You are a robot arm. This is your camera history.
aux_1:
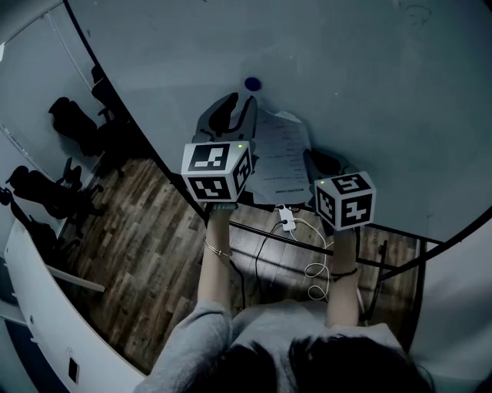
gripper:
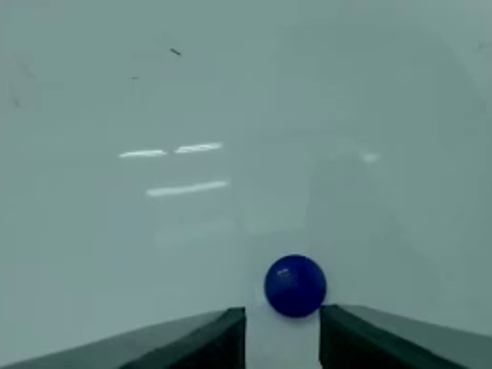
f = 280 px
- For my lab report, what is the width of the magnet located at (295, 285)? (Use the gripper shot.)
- 3 cm
